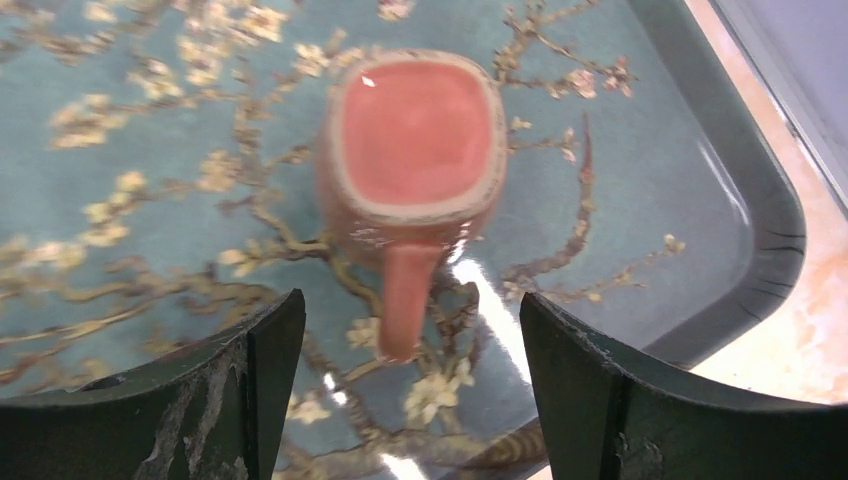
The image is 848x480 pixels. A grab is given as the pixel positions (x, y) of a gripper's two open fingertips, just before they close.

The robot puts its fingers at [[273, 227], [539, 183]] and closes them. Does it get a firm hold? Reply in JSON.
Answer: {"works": true}

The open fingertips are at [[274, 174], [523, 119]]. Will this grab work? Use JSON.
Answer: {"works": true}

